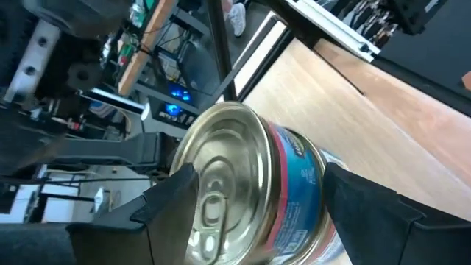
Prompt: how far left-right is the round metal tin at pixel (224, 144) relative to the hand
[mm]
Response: 16 millimetres left, approximately.

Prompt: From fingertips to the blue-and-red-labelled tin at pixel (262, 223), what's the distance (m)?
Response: It's 0.025 metres.

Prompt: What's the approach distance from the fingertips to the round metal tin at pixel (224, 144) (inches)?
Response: 0.4 inches or so.

